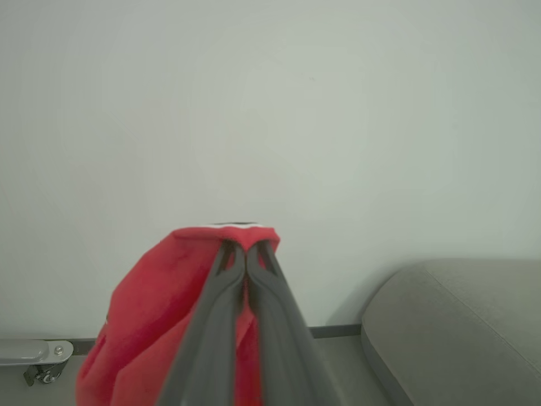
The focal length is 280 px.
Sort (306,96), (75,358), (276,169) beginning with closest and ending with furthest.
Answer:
(306,96) → (276,169) → (75,358)

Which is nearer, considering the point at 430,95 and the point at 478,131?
the point at 430,95

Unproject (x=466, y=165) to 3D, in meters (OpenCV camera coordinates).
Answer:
(0.416, -0.080, 0.604)

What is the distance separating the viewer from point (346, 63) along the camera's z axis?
42.3 centimetres

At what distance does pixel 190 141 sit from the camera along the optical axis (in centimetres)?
41.0

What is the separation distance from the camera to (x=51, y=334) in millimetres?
497

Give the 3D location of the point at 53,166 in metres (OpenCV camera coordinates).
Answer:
(-0.310, -0.052, 0.364)

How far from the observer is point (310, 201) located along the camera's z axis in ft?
1.756

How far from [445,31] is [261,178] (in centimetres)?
37.9

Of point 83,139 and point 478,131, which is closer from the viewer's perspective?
point 83,139

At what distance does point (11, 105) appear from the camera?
31.4cm

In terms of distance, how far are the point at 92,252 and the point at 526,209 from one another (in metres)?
1.029

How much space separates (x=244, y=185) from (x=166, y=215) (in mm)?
142

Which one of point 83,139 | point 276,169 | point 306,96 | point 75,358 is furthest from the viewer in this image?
point 75,358

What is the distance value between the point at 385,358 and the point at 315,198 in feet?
1.354

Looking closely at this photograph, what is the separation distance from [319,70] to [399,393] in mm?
668

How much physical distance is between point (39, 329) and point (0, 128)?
386 mm

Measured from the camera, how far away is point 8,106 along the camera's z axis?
0.313 metres

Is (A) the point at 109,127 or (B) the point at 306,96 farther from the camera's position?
(B) the point at 306,96

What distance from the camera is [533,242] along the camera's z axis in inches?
33.56

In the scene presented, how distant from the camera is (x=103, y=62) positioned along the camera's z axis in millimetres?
327

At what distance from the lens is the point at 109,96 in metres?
0.347

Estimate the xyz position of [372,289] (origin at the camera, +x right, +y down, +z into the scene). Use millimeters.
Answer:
(265, 224, 738)
